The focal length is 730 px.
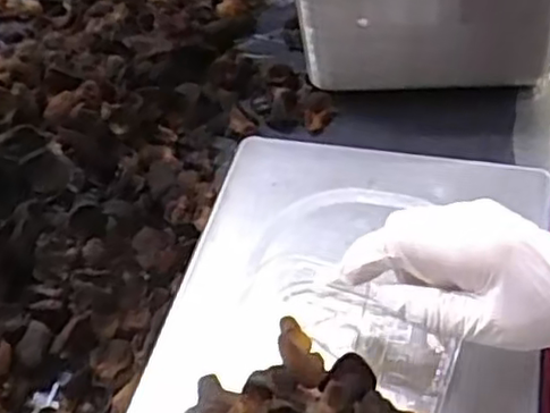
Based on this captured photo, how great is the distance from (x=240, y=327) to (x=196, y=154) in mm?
241

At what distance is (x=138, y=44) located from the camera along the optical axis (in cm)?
71.2

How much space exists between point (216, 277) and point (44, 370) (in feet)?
0.540

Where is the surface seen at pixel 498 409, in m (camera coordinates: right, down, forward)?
(0.118, 0.106, 0.385)

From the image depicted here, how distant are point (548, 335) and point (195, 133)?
437mm

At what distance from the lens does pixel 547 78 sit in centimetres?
66.2

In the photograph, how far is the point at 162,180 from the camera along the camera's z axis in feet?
2.070

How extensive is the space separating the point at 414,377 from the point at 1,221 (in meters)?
0.366

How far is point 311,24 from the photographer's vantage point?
638 mm

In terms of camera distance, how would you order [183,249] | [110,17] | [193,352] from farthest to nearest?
[110,17]
[183,249]
[193,352]

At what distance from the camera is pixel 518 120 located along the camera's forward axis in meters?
0.644

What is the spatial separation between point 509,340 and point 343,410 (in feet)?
0.302

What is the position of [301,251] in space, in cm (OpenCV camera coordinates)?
(1.8, 2.9, 48.3)

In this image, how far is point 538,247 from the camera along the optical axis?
332mm

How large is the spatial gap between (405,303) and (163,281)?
0.286m

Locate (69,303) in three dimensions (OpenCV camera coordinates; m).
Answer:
(-0.150, 0.071, 0.576)

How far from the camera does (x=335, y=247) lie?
477mm

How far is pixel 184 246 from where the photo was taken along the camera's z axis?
2.007 feet

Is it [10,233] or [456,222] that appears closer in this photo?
[456,222]

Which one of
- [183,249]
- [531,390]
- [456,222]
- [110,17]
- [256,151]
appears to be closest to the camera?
[456,222]

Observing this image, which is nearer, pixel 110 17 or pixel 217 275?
pixel 217 275

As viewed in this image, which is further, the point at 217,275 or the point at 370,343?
the point at 217,275

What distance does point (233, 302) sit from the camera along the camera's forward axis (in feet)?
1.577
